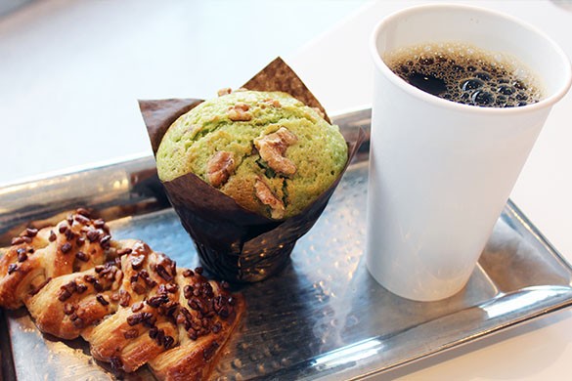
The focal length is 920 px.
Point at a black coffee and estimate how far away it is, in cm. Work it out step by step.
Pixel: (465, 74)
Edge pixels: (383, 59), (540, 92)
Size in pixels = sqrt((540 - 383)^2 + (92 - 59)^2) = 160 px
True size ≈ 7.4 cm
Depth = focal length * true size / size in pixels = 920 * 7.4 / 160 = 42.5 cm
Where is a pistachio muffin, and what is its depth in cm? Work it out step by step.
Pixel: (256, 150)
Edge pixels: (162, 139), (346, 160)
Size in pixels = sqrt((346 - 162)^2 + (160 - 139)^2) = 185 px
True size ≈ 8.7 cm
Depth = focal length * true size / size in pixels = 920 * 8.7 / 185 = 43.3 cm
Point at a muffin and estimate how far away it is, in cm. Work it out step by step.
Pixel: (248, 169)
Edge pixels: (231, 280), (274, 60)
Size in pixels = sqrt((274 - 231)^2 + (280 - 60)^2) = 224 px
True size ≈ 10.6 cm
Depth = focal length * true size / size in pixels = 920 * 10.6 / 224 = 43.5 cm
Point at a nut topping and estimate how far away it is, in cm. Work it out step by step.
Pixel: (277, 150)
Edge pixels: (271, 134), (286, 174)
Size in pixels = sqrt((286 - 271)^2 + (174 - 134)^2) = 43 px
True size ≈ 2.0 cm
Depth = focal length * true size / size in pixels = 920 * 2.0 / 43 = 42.8 cm
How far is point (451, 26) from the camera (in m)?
0.44
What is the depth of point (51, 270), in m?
0.44
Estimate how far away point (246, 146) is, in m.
0.42
